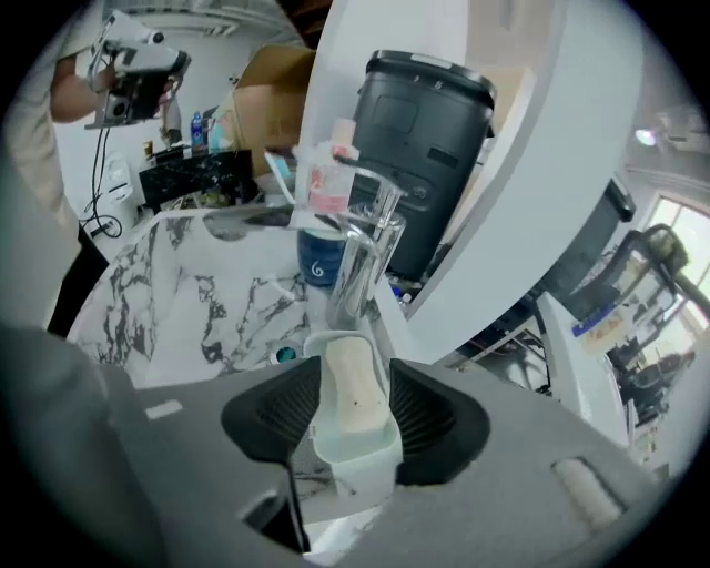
Prompt: Give a pixel on a chrome faucet, and its distance along the optical axis in centimetres.
Response: [361, 262], 14 cm

Prompt: Please tell me the depth of the point at [257, 264] as seen from the camera. Answer in a sentence.
Response: Its depth is about 36 cm.

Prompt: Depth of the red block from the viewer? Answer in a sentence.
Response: I can't spot any red block.

Prompt: Let me know the depth of the blue cup. Answer in a sentence.
Response: It's about 21 cm away.

